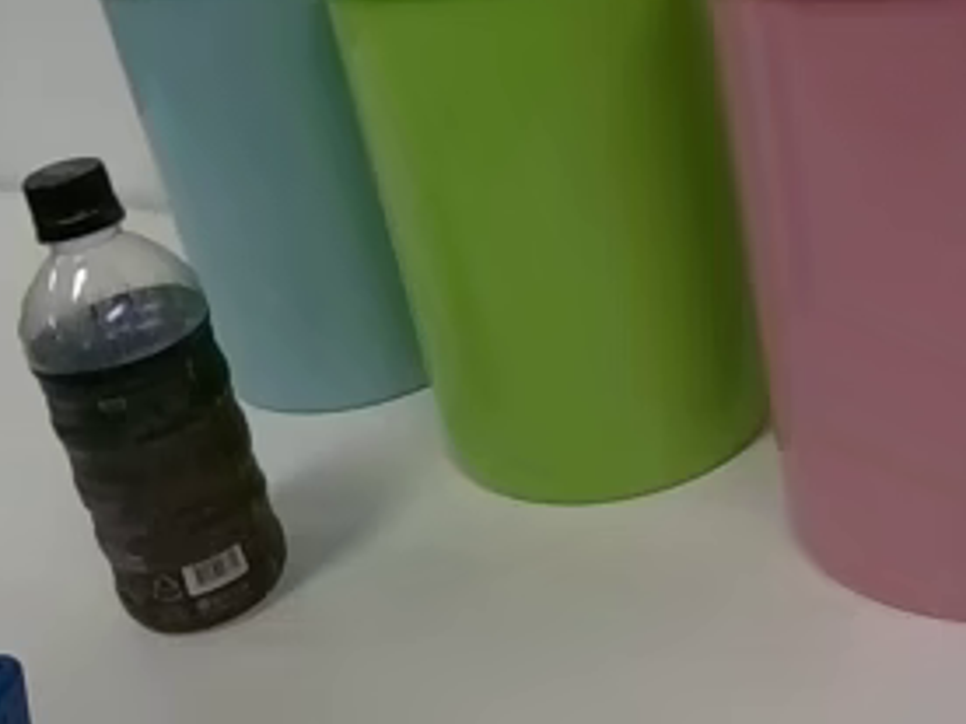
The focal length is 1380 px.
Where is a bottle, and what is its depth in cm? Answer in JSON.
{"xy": [152, 410], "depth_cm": 49.5}
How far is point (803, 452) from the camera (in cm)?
48.3
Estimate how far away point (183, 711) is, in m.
0.49
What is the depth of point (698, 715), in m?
0.45
